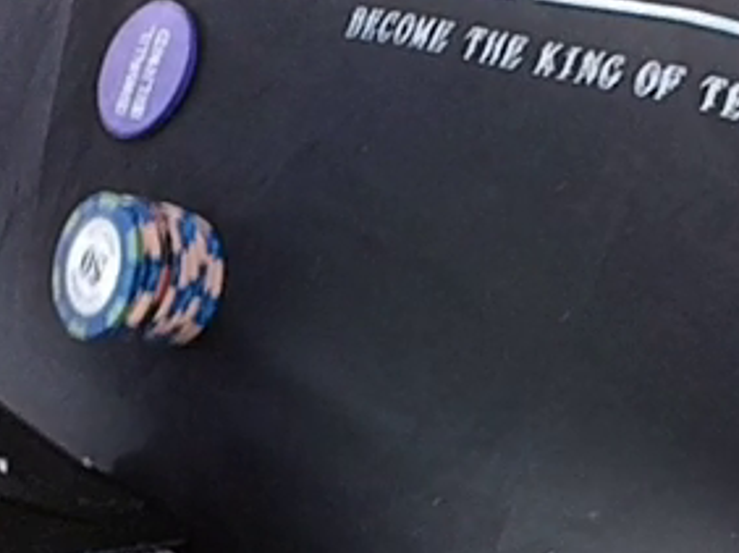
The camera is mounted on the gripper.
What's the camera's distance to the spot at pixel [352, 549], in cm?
22.0 centimeters
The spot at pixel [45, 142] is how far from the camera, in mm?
327 millimeters
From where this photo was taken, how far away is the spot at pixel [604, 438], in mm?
186 millimeters
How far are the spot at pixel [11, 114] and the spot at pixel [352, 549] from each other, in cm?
23.5 centimeters
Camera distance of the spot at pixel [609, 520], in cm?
18.3 centimeters
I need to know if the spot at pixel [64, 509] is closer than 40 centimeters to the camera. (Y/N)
Y
